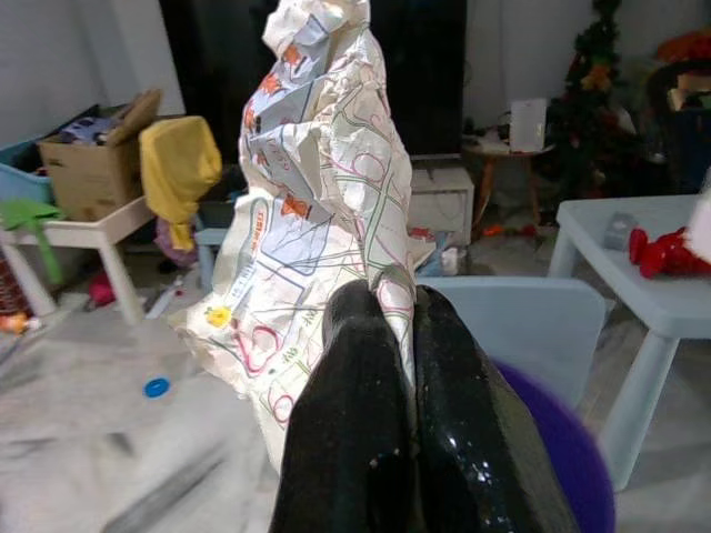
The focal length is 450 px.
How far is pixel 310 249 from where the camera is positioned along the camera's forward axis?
142 millimetres

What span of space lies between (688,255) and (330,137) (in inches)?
36.48

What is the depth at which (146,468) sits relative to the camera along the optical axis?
1.044m

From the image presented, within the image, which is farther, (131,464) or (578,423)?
(131,464)

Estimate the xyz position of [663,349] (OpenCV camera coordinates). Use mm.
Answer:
(546, 151, 804)

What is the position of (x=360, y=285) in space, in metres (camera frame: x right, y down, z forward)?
(0.000, 0.004, 0.087)

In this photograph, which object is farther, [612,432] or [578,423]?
[612,432]

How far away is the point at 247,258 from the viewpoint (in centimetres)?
15.8

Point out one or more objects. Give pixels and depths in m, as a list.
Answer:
- crumpled printed paper (317,210): 0.141 m

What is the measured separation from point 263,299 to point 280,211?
30mm

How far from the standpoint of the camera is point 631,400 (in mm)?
855

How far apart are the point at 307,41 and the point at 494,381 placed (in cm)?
10.6

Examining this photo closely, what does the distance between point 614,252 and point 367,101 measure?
947 mm

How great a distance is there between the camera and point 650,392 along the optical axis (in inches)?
32.99

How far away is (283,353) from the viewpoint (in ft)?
0.454

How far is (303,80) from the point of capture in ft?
0.416

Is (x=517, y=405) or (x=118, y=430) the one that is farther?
(x=118, y=430)

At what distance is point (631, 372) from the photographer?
33.57 inches
